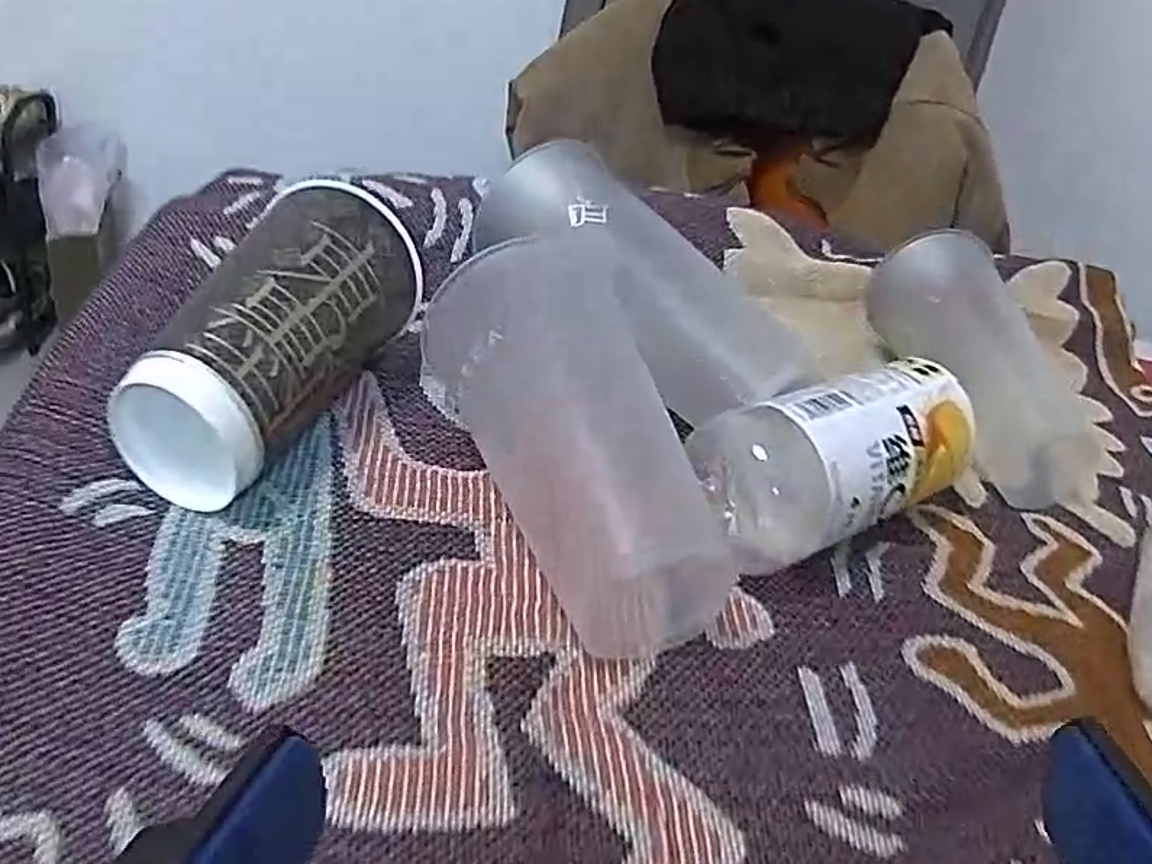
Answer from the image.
Which side of the dark printed cup @ [319, 280] do I nudge, left or right, so it ends up closer to the middle of the image?
left
In a left-right flipped copy of this picture, which side would the dark printed cup @ [319, 280] be on relative to the frosted translucent plastic cup @ [529, 351], left or right?
right
